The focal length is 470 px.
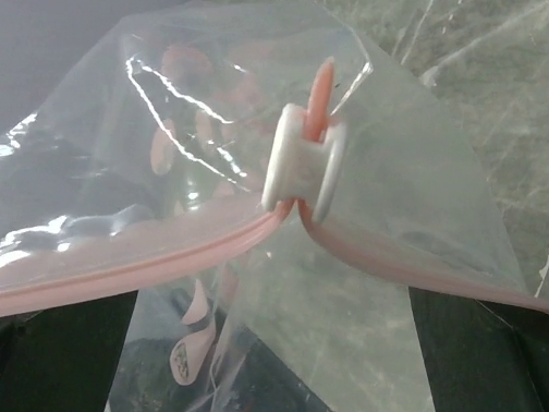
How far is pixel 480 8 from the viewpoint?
285 mm

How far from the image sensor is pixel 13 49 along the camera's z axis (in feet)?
1.754

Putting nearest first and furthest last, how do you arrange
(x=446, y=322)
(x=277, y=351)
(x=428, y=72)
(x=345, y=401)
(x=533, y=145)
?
(x=446, y=322) → (x=533, y=145) → (x=428, y=72) → (x=345, y=401) → (x=277, y=351)

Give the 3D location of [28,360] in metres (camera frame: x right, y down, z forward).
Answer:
(-0.046, 0.029, 0.090)

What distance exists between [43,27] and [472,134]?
1.608 ft

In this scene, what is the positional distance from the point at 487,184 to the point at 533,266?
54 millimetres

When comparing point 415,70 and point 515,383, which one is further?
point 415,70

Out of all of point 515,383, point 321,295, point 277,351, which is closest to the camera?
point 515,383

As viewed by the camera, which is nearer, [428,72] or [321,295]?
[428,72]

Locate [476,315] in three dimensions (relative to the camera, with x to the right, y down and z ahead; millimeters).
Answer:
(41, 22, 95)

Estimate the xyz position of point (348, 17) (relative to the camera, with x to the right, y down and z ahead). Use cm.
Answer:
(6.0, -15.3, 38.1)

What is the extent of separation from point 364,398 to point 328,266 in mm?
103

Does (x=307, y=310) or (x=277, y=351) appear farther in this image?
(x=277, y=351)

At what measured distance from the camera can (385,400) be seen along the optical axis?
33.0 cm

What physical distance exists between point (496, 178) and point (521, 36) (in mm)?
82

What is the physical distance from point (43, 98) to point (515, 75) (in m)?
0.512

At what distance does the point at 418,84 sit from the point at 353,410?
243 mm

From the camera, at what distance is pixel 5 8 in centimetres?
51.9

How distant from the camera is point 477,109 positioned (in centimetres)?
28.3

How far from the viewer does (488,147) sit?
277 mm

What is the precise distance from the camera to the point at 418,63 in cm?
32.1

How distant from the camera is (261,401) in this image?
439 millimetres

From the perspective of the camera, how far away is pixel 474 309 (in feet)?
0.317
